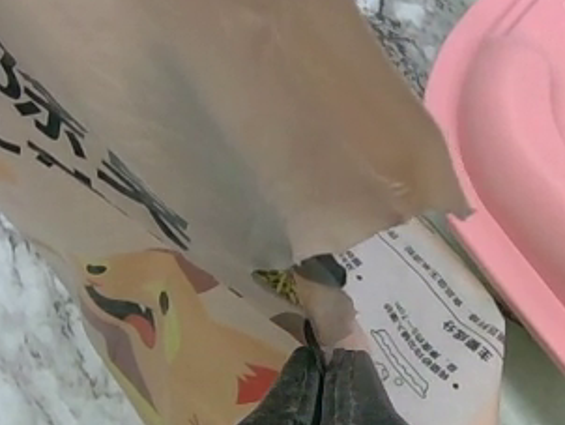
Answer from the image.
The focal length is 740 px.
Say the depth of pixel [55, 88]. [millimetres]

128 mm

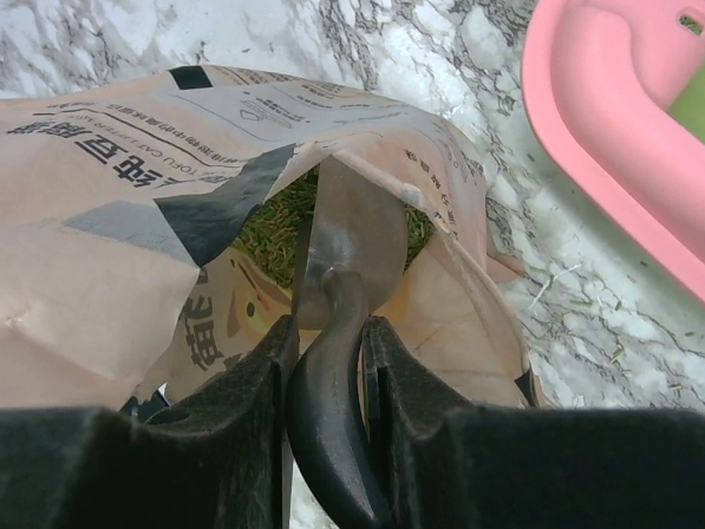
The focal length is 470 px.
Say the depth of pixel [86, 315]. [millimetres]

93 mm

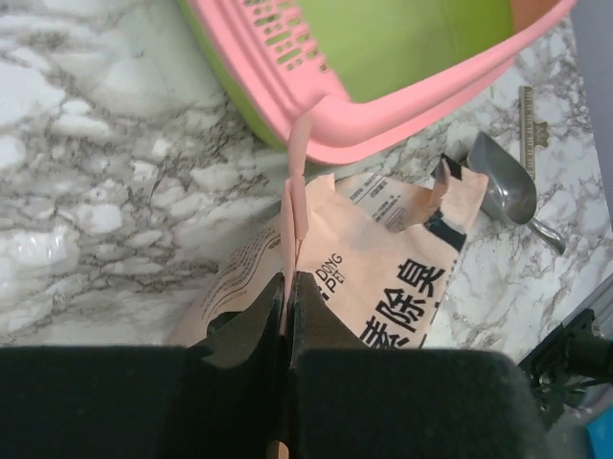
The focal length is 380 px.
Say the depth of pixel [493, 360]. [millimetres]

33 mm

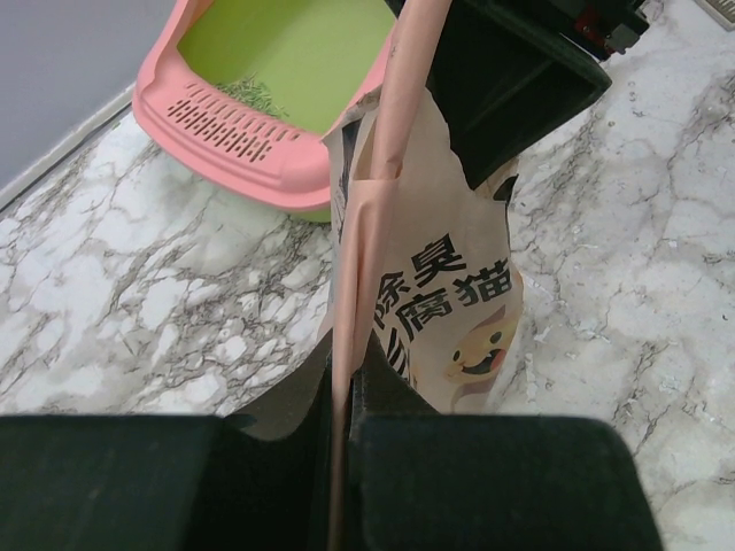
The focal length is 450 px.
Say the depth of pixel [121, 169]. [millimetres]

518 mm

